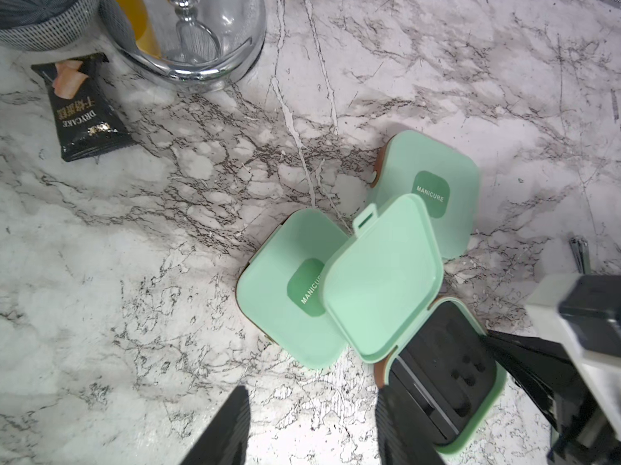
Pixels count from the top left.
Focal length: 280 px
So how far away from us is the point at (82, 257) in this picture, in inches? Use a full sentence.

The point at (82, 257) is at a depth of 8.7in.

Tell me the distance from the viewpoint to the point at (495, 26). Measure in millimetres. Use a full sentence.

The estimated depth of the point at (495, 26) from the camera is 358mm.

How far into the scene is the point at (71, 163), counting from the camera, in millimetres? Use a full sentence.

The point at (71, 163) has a depth from the camera of 229mm.

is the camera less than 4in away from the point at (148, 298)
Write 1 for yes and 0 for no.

0

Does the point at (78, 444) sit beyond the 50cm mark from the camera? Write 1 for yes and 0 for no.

0

